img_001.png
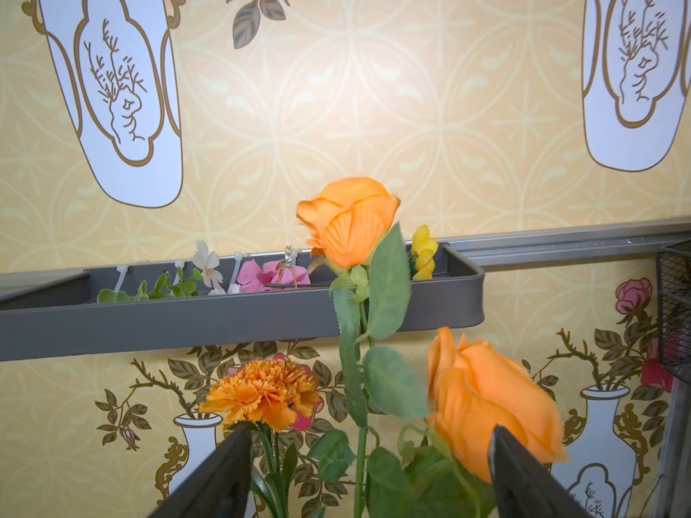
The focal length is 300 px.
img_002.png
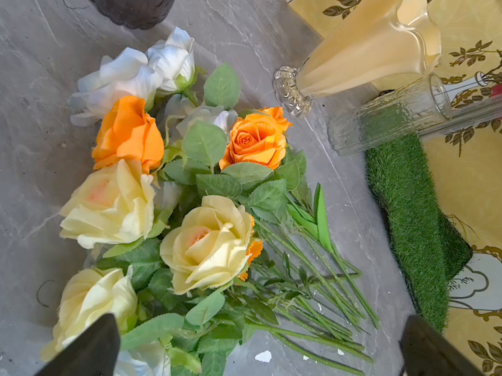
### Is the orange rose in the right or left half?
left

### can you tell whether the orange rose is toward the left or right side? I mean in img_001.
right

